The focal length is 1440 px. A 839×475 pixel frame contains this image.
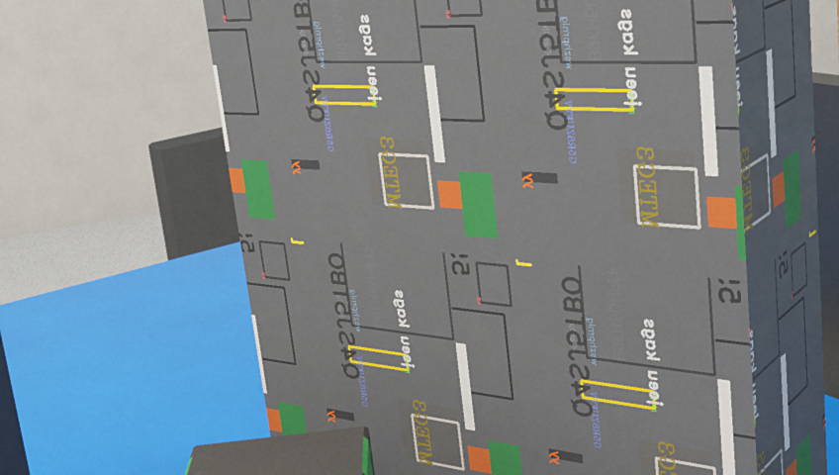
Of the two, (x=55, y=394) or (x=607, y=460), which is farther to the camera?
(x=55, y=394)

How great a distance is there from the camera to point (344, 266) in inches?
18.93

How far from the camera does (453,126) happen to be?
0.438 metres

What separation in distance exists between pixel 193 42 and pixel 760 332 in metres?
3.522

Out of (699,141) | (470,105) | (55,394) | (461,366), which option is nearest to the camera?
(699,141)

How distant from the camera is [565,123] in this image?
0.414 meters

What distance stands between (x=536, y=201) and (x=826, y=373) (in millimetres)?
393

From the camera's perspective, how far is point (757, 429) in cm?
41.0

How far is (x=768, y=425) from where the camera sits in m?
0.416

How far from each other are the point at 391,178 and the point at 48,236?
3.480 metres

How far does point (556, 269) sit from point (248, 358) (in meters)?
0.424

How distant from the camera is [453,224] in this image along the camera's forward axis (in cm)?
44.9

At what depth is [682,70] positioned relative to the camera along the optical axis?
38.8cm

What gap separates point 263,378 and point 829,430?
278 millimetres

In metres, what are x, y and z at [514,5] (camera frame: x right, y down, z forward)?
(0.027, -0.067, 0.413)

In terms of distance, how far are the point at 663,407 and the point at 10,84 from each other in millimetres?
3536

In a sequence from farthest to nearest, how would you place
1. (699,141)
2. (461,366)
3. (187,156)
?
(187,156) → (461,366) → (699,141)

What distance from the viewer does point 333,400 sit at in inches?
19.78

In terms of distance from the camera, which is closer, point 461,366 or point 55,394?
point 461,366

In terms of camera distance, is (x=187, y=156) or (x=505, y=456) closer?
(x=505, y=456)

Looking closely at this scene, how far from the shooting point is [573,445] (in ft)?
1.468

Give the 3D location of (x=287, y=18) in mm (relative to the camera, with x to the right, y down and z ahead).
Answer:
(-43, -71, 463)

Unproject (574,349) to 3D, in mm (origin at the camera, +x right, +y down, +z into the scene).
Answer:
(47, 34, 436)
